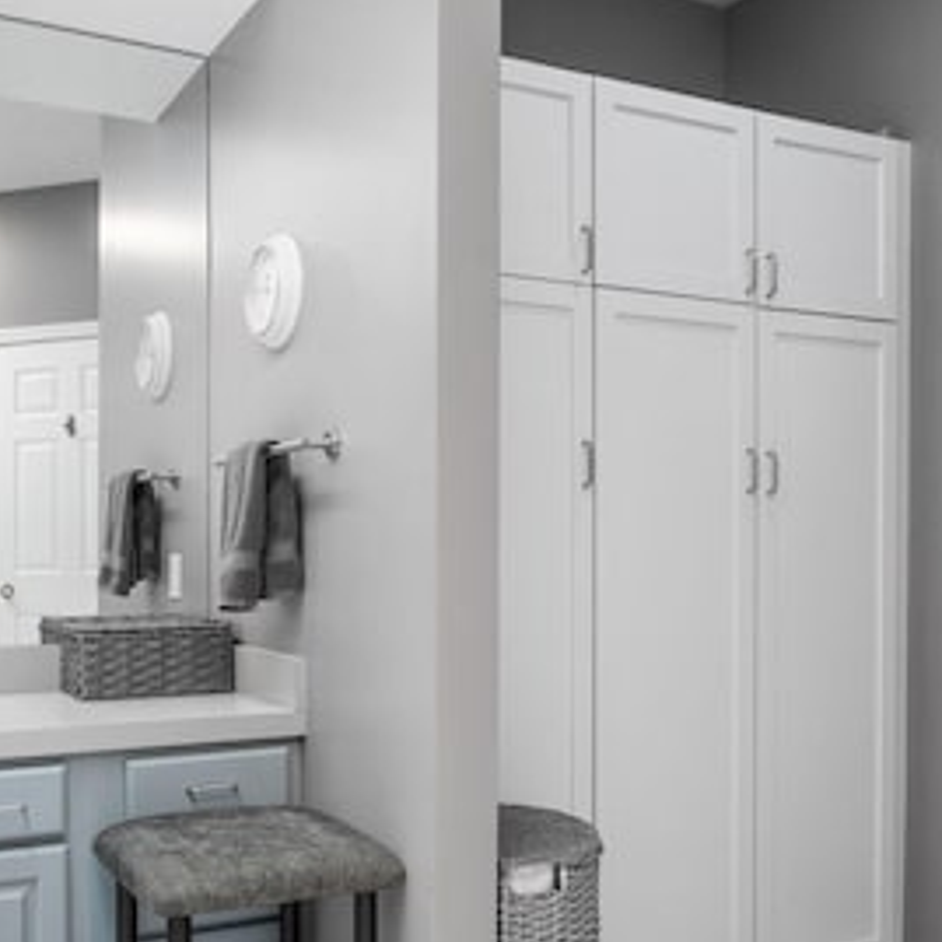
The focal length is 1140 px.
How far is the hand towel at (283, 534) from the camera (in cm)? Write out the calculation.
Opposite edges: (284, 453), (283, 598)
Real size ≈ 29.5 cm
Size in the image = √((284 - 283)² + (598 - 453)²) = 145 px
Distance = focal length × real size / size in the image = 1140 × 29.5 / 145 = 231.9 cm
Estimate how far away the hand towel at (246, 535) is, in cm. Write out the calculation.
Opposite edges: (245, 443), (241, 611)
Real size ≈ 34.1 cm
Size in the image = √((245 - 241)² + (611 - 443)²) = 168 px
Distance = focal length × real size / size in the image = 1140 × 34.1 / 168 = 231.4 cm
